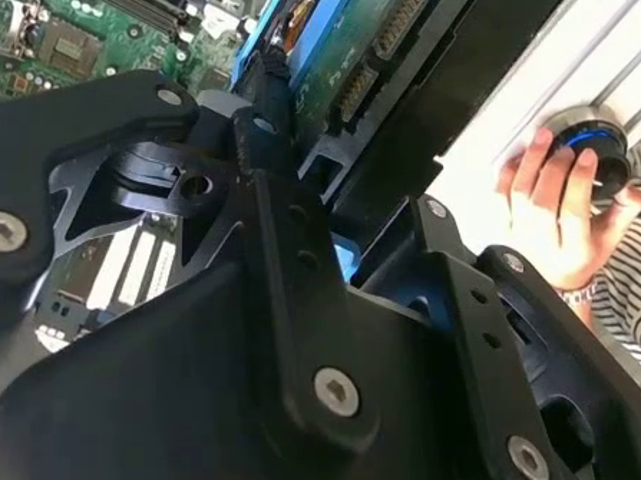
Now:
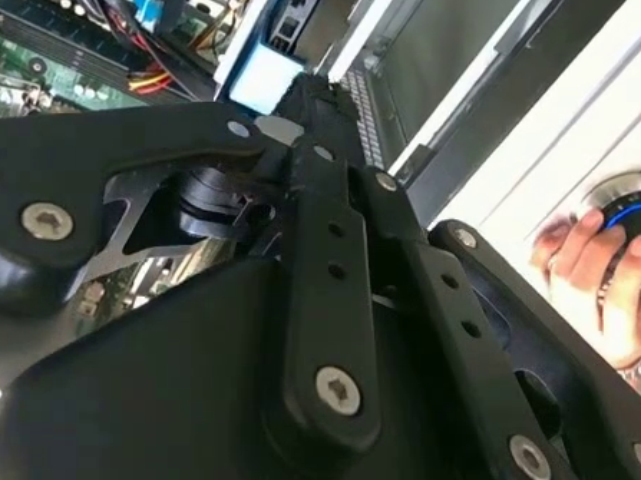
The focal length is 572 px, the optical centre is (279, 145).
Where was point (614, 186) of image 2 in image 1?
[566, 118]
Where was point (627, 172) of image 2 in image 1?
[577, 106]
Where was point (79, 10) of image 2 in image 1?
out of view
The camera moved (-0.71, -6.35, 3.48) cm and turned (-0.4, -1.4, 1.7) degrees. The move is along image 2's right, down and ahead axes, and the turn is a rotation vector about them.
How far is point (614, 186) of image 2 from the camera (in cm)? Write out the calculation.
In image 1: (566, 118)
Lens distortion: small
Corrected for the turn = (566, 118) rotated by (0.4, 1.4, -1.7) degrees = (583, 105)
Parallax in y = 105 − 186 = -81 px
Pixels from centre = 105 − 145 = -40 px
Depth = (focal length × move down − pixels from centre × move ahead) ÷ parallax = (572 × (-6.35) − (-40) × 3.48) ÷ (-81) = (-3632.2 − (-139.2)) ÷ (-81) = -3493 ÷ (-81) = 43.1 cm
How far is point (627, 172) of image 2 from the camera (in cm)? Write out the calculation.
In image 1: (577, 106)
Lens distortion: small
Corrected for the turn = (577, 106) rotated by (0.4, 1.4, -1.7) degrees = (594, 92)
Parallax in y = 92 − 172 = -80 px
Pixels from centre = 92 − 145 = -53 px
Depth = (focal length × move down − pixels from centre × move ahead) ÷ parallax = (572 × (-6.35) − (-53) × 3.48) ÷ (-80) = (-3632.2 − (-184.44)) ÷ (-80) = -3447.76 ÷ (-80) = 43.1 cm
